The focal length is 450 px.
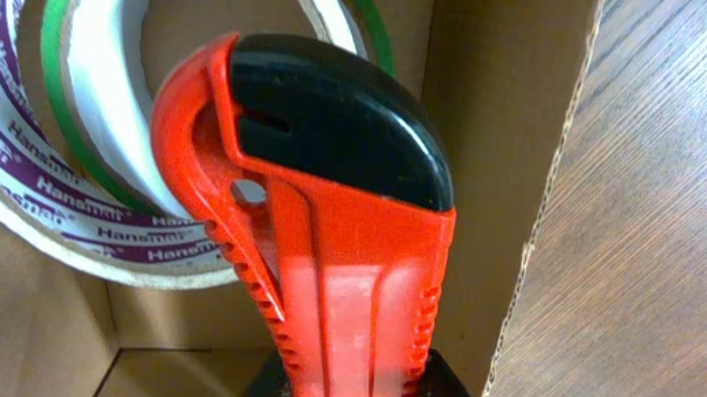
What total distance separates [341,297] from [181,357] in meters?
0.174

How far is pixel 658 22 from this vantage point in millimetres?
166

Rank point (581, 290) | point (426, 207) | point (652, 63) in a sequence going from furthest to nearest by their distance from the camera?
point (581, 290) → point (652, 63) → point (426, 207)

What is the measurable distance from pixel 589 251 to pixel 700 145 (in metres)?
0.064

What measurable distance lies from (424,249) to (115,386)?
0.188 metres

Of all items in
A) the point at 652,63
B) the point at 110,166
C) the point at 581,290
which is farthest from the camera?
the point at 581,290

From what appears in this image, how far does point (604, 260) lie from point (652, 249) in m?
0.024

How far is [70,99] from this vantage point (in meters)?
0.132

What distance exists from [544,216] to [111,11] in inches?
7.14

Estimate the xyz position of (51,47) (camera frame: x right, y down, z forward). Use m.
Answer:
(-0.084, -0.042, 0.125)

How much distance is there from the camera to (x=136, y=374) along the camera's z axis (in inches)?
7.82

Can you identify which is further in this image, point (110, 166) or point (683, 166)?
point (683, 166)

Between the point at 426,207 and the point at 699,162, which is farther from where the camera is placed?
the point at 699,162

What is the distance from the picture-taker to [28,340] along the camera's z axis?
0.489 ft

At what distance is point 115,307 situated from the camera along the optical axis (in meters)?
0.201

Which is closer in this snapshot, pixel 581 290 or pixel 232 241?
pixel 232 241

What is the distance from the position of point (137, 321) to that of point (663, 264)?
0.835ft

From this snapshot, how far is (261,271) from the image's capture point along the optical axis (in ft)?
0.211

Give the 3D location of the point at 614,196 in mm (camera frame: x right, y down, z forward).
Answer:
(116, -1, 196)

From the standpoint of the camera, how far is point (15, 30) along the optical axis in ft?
0.457

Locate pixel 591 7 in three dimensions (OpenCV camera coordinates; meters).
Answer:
(0.043, -0.035, 0.081)

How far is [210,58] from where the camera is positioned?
2.08 inches

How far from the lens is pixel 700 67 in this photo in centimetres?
17.4
